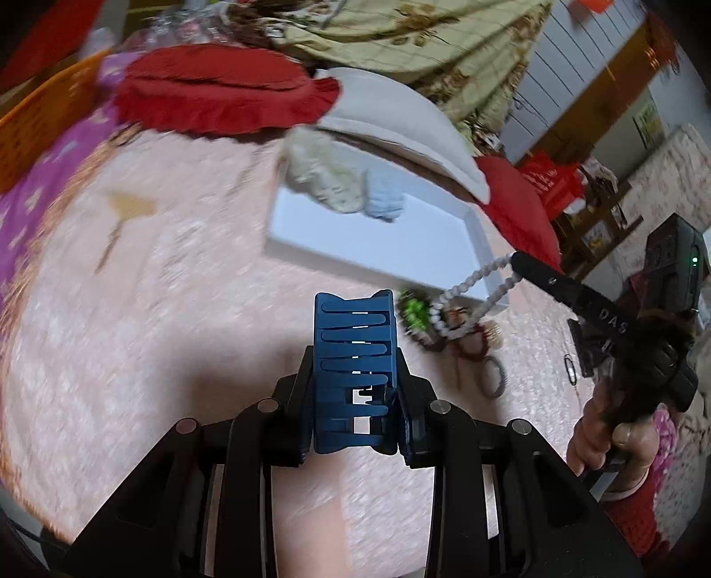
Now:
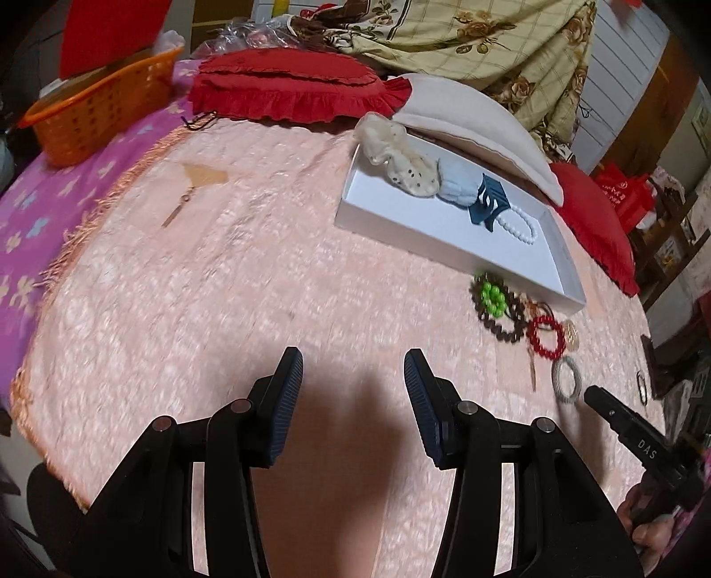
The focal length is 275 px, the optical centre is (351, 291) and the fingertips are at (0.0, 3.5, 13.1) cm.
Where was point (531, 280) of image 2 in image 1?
[454, 292]
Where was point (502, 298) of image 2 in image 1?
[426, 311]
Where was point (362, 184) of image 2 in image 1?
[288, 205]
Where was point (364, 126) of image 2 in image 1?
[291, 143]
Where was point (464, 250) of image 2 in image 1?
[389, 272]
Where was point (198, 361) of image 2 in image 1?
[162, 414]
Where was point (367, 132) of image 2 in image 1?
[294, 150]
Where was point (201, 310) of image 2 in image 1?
[153, 362]
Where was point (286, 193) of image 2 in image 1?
[215, 223]
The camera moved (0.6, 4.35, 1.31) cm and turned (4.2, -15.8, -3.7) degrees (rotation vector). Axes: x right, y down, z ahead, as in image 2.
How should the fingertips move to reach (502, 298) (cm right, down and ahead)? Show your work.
Match in image 1: (426, 311)
Lens distortion: large, but it mostly cancels out here
With the camera's turn undone = (426, 311) rotated by (-4.2, 15.8, 3.7) degrees = (515, 344)
Shift in y = 344 - 298 = 46 px
Pixels from centre = 344 - 291 = 53 px
Depth = (focal length * move down - pixels from centre * move ahead) / shift = (275 * 4.35 - 53 * 1.31) / 46 = (1196.25 - 69.43) / 46 = 1126.82 / 46 = 24.5 cm
Right of the camera ≈ 15.0 cm
Down from the camera ≈ 0.7 cm
From the fingertips = (right, down, depth) - fingertips = (15.0, 0.7, 24.5) - (0.0, 3.5, 13.1) = (15.0, -2.8, 11.4) cm
Would closing now pinch that exact spot? no
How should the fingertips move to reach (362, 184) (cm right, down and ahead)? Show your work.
Match in image 1: (288, 205)
Lens distortion: small
With the camera's turn undone = (288, 205) rotated by (-4.2, 15.8, 3.7) degrees = (370, 227)
Shift in y = 227 - 184 = 43 px
Pixels from centre = 227 - 291 = -64 px
Depth = (focal length * move down - pixels from centre * move ahead) / shift = (275 * 4.35 - (-64) * 1.31) / 43 = (1196.25 - (-83.84)) / 43 = 1280.09 / 43 = 29.8 cm
Right of the camera ≈ 1.2 cm
Down from the camera ≈ -12.2 cm
From the fingertips = (right, down, depth) - fingertips = (1.2, -12.2, 29.8) - (0.0, 3.5, 13.1) = (1.2, -15.7, 16.7) cm
Would closing now pinch that exact spot? no
